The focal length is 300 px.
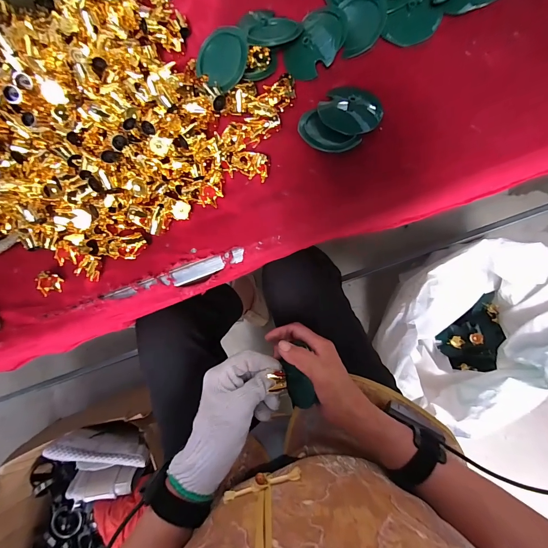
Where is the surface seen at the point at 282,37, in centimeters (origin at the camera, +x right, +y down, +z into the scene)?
(1.0, -29.5, 37.8)

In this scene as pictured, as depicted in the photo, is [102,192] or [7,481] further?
[7,481]

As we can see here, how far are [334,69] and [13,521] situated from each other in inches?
52.17

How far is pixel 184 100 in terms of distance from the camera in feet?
1.283

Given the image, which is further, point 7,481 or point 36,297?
point 7,481

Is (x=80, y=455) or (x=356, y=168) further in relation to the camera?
(x=80, y=455)

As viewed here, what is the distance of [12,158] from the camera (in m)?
0.410

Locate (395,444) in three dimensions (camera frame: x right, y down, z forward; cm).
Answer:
(12.9, 17.9, 32.0)

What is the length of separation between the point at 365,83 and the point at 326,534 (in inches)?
18.62

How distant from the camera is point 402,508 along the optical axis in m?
0.247

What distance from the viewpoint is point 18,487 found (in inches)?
33.23

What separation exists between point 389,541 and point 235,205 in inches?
13.74

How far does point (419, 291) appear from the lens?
2.005 ft

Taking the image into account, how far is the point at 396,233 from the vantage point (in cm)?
108.7

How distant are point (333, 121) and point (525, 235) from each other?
1023mm

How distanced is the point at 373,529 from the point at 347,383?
14.0cm

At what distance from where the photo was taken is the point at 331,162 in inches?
14.66

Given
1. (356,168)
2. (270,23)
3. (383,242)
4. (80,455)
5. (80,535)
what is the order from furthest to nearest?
1. (383,242)
2. (80,535)
3. (80,455)
4. (270,23)
5. (356,168)

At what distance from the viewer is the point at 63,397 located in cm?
126.4

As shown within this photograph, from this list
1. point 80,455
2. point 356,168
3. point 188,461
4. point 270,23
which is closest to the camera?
point 188,461

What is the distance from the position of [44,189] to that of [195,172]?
0.714 ft

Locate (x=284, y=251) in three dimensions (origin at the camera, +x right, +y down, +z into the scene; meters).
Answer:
(0.013, -0.027, 0.372)

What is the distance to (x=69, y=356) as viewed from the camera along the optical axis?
132.5cm
